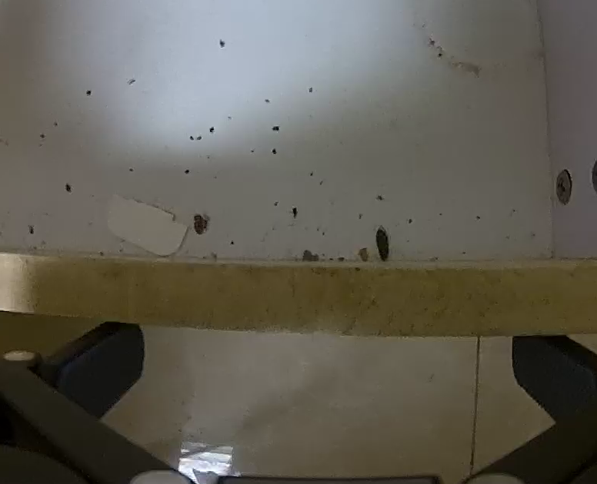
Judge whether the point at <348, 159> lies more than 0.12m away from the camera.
yes
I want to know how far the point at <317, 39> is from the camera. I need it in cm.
Somewhere near 21.5cm.
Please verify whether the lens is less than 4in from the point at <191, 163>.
no
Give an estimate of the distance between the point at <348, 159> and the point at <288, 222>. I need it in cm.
~3.3cm
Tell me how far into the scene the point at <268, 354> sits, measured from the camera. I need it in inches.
Looks like 11.9in.
